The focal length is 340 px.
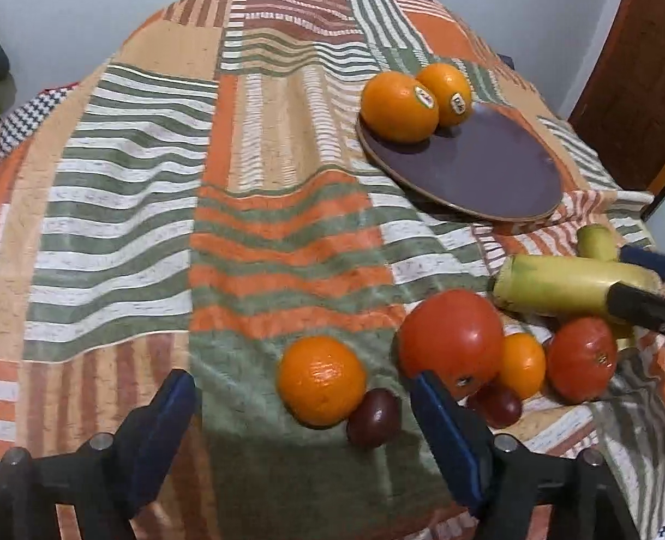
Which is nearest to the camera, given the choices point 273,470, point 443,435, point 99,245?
point 443,435

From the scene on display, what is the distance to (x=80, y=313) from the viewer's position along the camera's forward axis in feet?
0.512

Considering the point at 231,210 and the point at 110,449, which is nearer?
the point at 110,449

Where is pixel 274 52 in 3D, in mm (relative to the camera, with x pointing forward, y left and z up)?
(342, 65, 267)

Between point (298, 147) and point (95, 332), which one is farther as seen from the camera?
point (298, 147)

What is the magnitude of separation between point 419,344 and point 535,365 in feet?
0.207

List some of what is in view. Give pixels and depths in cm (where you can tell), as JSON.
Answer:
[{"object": "red tomato", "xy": [451, 340], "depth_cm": 13.0}, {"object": "wooden door", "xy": [658, 71]}, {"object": "striped patchwork cloth", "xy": [172, 196], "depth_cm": 19.8}]

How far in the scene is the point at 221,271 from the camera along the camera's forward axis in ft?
0.554

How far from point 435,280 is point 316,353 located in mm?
87

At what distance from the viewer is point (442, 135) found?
289mm

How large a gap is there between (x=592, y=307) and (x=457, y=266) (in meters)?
0.087

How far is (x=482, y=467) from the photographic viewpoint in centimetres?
6.5

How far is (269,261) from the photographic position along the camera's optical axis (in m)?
0.186

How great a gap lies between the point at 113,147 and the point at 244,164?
107mm

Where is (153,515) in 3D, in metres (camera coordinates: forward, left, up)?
(0.100, 0.075, -0.107)

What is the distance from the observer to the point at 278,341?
15.5cm

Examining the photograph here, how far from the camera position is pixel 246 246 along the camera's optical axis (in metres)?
0.191

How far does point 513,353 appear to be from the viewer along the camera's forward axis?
0.140 m
